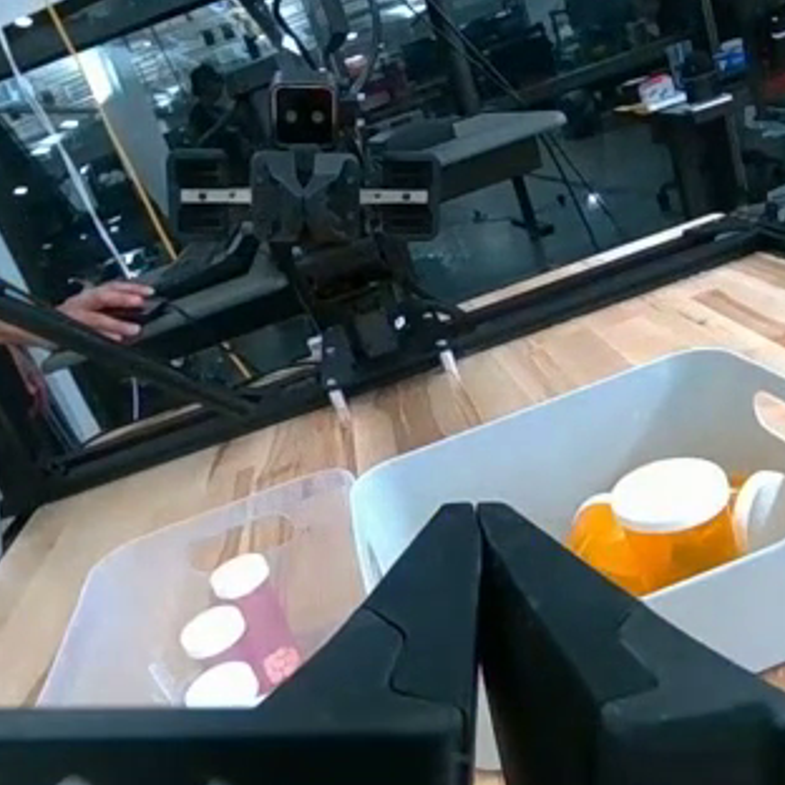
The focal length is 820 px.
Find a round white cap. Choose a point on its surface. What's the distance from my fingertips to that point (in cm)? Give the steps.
Where the fingertips would meet: at (487, 537), depth ~ 10.9 cm
Round white cap: at (225, 688), depth ~ 33.0 cm
Forward = object depth - fingertip depth = 33.0 - 10.9 = 22.1 cm
Right of the fingertips ~ -8.5 cm
Down from the fingertips ~ 9.9 cm
Total distance = sqrt(forward**2 + right**2 + down**2) = sqrt(22.1**2 + (-8.5)**2 + 9.9**2) = 25.7 cm
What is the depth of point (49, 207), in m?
3.652
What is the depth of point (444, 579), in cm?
8.0
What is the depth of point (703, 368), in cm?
40.5
